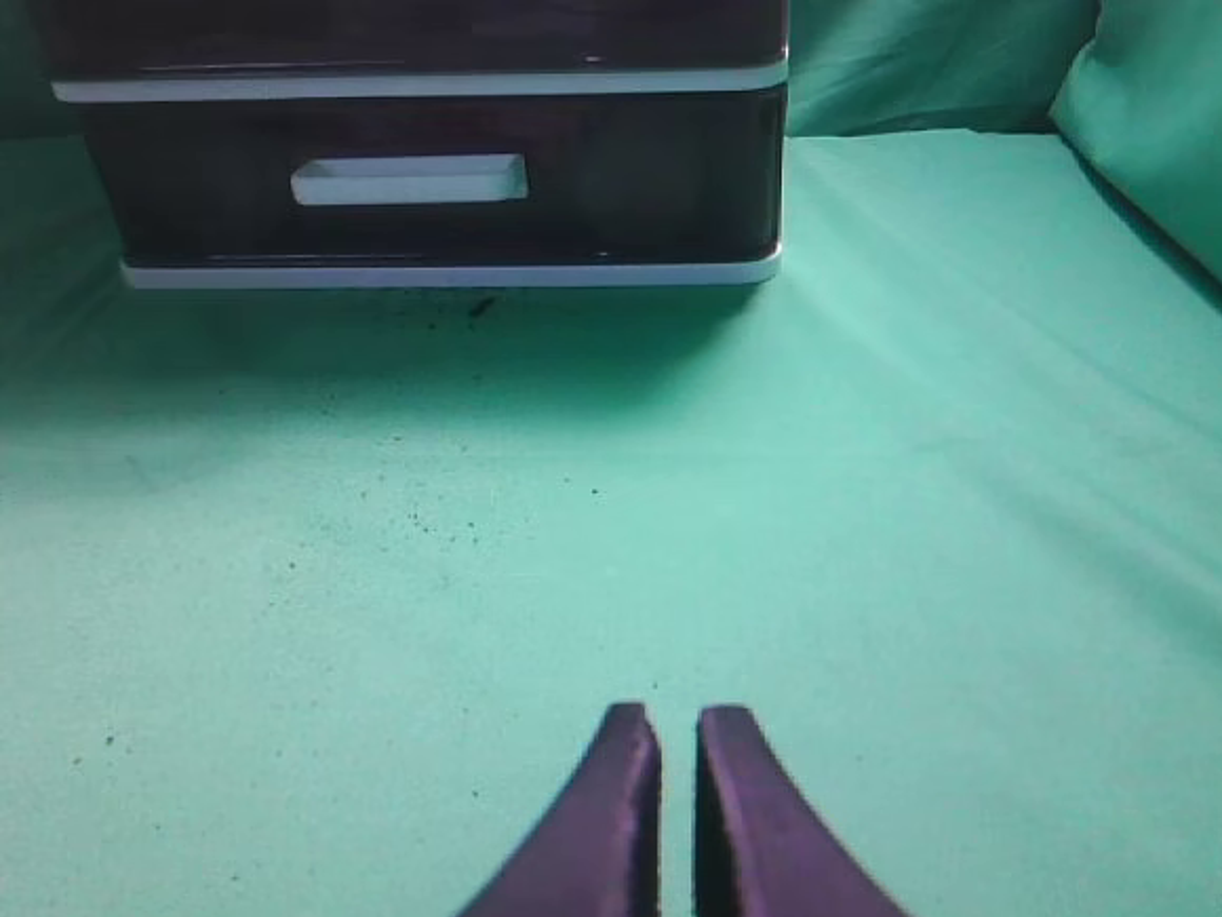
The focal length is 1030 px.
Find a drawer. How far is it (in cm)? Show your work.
Location: (612, 180)
Edge pixels: (108, 191), (780, 175)
Apparent size = sqrt((780 - 108)^2 + (191 - 175)^2) = 672 px
Actual size: about 32.1 cm
Distance from the camera = focal length * actual size / apparent size = 1030 * 32.1 / 672 = 49.2 cm
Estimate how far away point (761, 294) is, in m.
0.497
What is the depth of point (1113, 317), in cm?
46.6
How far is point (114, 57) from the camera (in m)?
0.454
